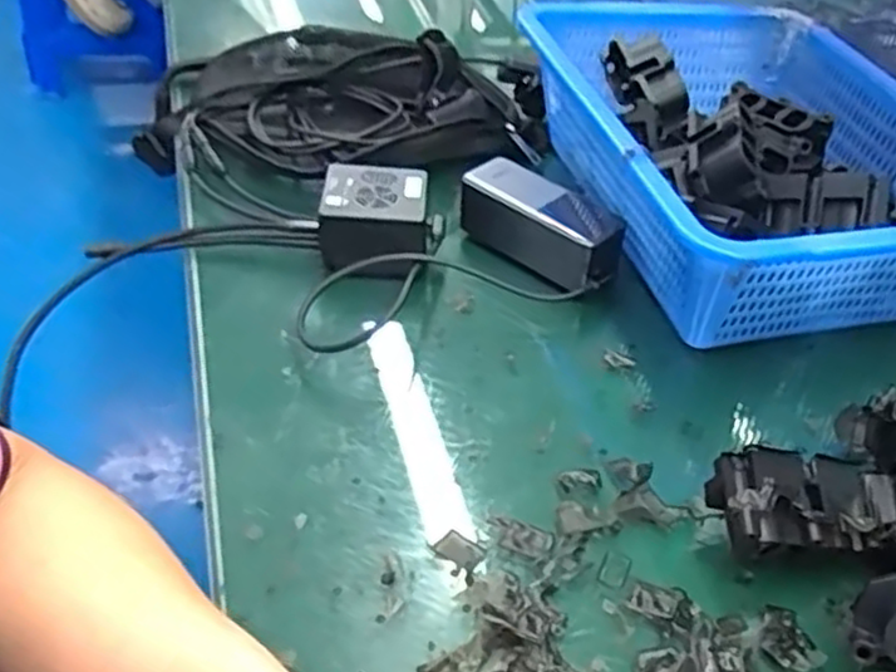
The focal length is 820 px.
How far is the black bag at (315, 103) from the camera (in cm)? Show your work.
Edge pixels: (131, 143), (549, 143)
Actual size ≈ 38.5 cm
Apparent size = 549 - 131 = 418 px
Depth = focal length × actual size / apparent size = 820 × 38.5 / 418 = 75.5 cm
